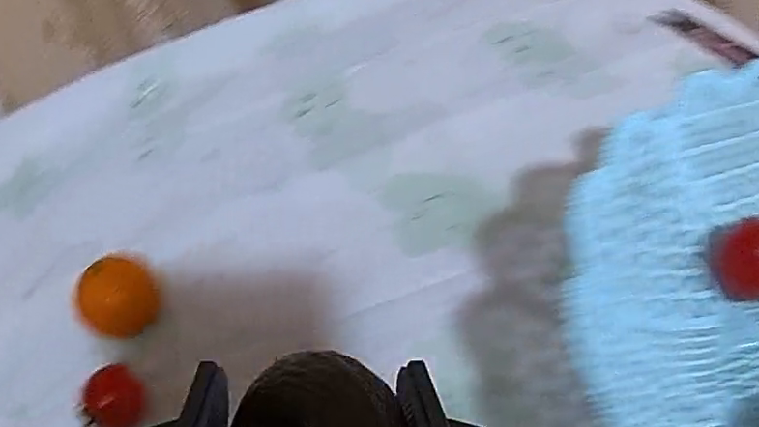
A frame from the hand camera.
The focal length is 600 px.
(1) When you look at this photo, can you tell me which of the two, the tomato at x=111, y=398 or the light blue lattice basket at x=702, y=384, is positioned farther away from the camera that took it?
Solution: tomato
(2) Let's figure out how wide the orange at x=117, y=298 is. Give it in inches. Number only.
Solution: 1.5
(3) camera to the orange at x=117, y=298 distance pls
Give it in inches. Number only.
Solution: 9.6
